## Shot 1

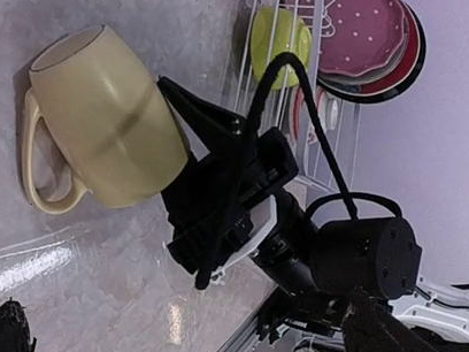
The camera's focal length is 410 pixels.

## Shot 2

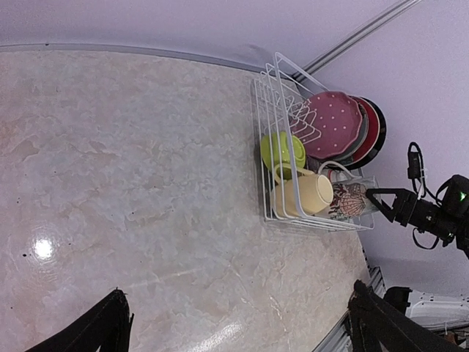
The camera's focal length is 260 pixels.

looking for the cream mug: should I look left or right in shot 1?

left

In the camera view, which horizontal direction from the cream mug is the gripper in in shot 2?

left

